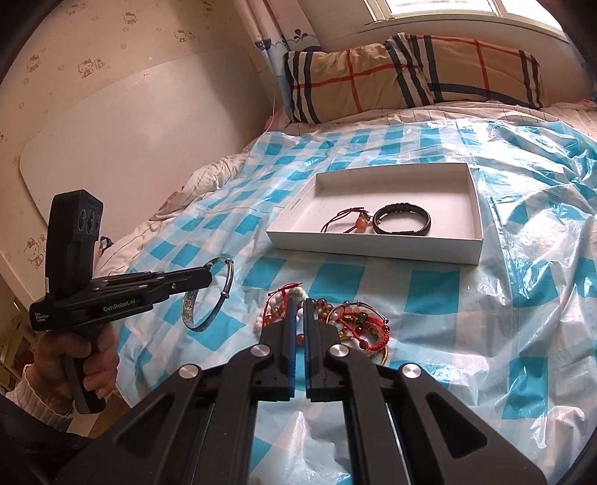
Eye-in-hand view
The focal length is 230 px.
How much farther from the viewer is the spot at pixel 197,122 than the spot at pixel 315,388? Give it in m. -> The spot at pixel 197,122 sits 0.795 m further back.
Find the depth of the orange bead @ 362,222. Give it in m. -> I'd estimate 0.303 m.
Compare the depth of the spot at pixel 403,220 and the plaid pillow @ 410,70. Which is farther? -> The plaid pillow @ 410,70 is the farther one.
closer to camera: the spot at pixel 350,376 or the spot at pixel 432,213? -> The spot at pixel 350,376.
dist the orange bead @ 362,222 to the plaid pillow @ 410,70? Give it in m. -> It's about 0.809 m.
